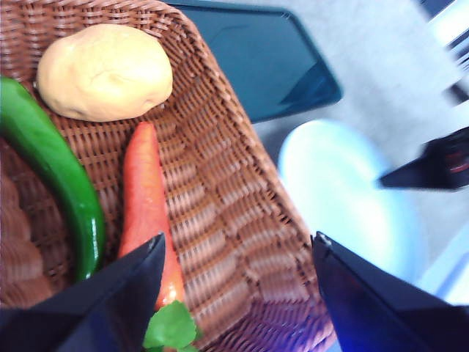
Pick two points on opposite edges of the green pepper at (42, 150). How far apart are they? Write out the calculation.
True size ≈ 13.0 cm
Opposite edges: (4, 76), (100, 263)
Size in pixels = √((100 - 4)² + (263 - 76)²) = 210 px
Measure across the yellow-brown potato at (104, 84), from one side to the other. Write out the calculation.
True size ≈ 6.7 cm
Opposite edges: (104, 23), (104, 122)
Size in pixels = 122 - 23 = 99 px
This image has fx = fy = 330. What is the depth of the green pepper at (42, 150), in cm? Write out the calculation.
Depth = focal length · true size / size in pixels = 330 · 13.0 / 210 = 20.4 cm
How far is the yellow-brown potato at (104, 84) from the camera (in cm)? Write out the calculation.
Depth = focal length · true size / size in pixels = 330 · 6.7 / 99 = 22.3 cm
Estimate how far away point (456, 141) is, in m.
0.33
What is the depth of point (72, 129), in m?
0.25
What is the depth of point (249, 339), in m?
0.24
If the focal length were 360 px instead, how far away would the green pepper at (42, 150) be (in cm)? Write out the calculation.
Depth = focal length · true size / size in pixels = 360 · 13.0 / 210 = 22.3 cm
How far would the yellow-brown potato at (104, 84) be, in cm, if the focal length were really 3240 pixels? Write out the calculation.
Depth = focal length · true size / size in pixels = 3240 · 6.7 / 99 = 219.3 cm
